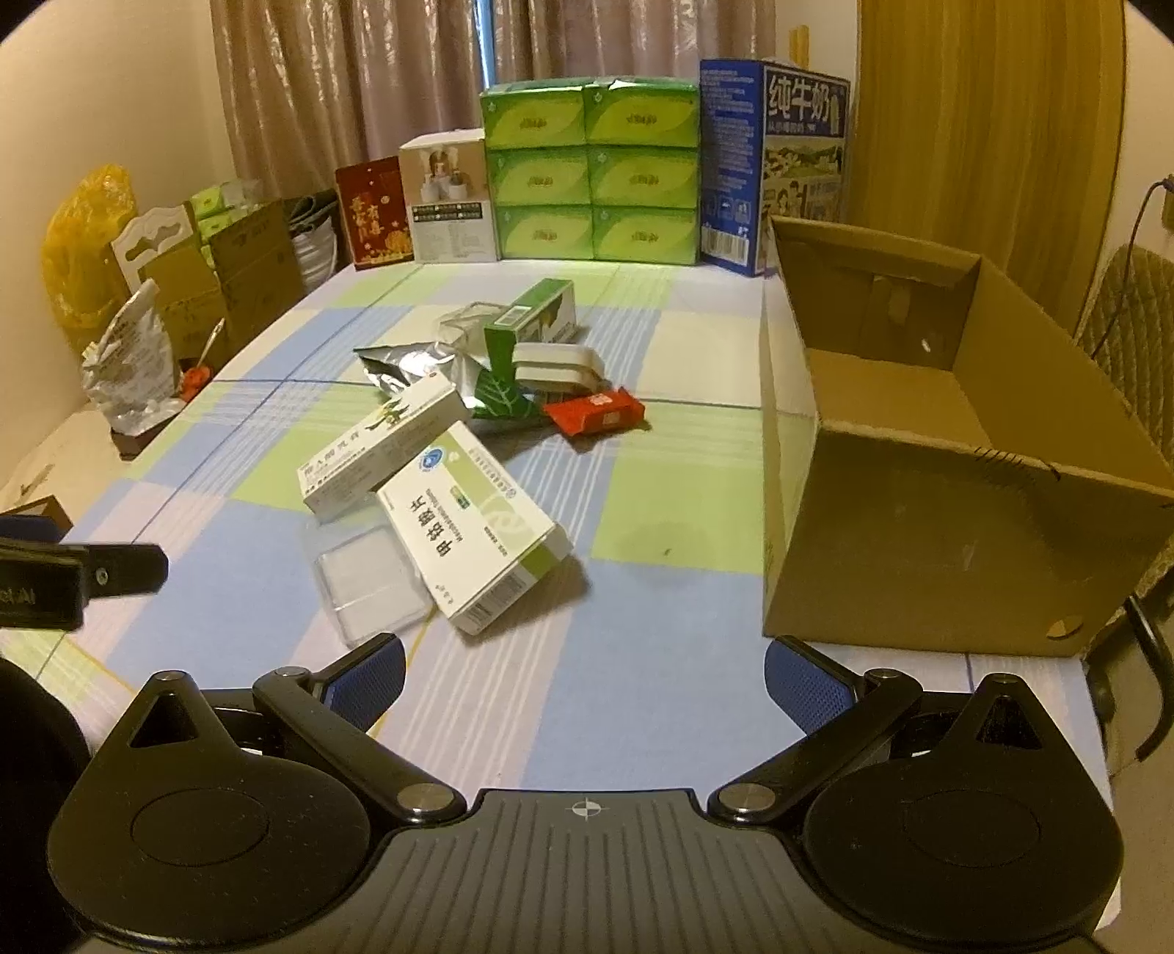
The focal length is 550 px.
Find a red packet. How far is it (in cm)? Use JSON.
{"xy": [594, 410], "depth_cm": 38.2}
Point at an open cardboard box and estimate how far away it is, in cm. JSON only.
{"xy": [946, 478], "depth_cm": 17.4}
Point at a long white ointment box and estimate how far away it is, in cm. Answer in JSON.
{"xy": [382, 448], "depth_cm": 33.6}
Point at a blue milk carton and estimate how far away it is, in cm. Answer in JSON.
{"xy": [771, 161], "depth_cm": 51.7}
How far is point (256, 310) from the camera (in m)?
1.155
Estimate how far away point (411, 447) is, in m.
0.347
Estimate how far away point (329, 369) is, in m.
0.506
